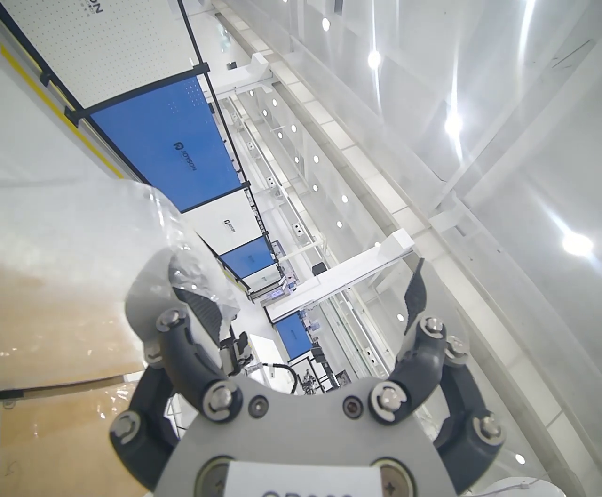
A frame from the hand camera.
[request] If I drew a straight line from the surface at (277, 101) to the surface at (386, 81), how long would it be?
[reply] 4.71 metres
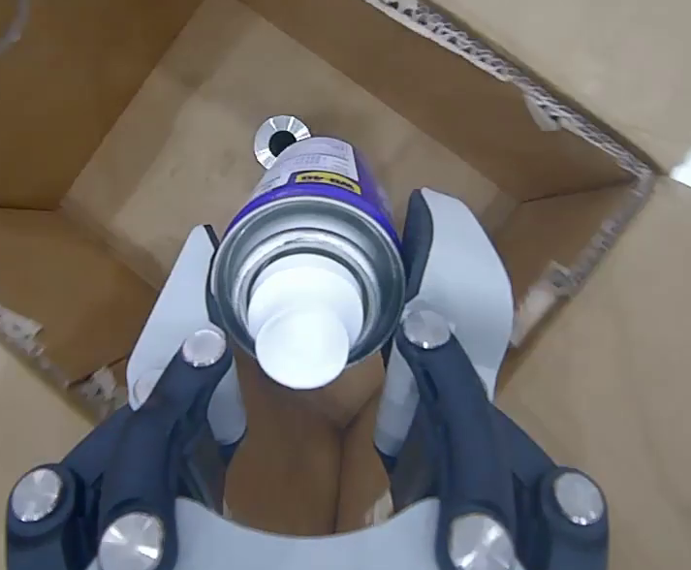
[request] If I drew a straight line from the can seen at (305, 249) to the surface at (77, 42), how long would it be?
[reply] 0.27 metres
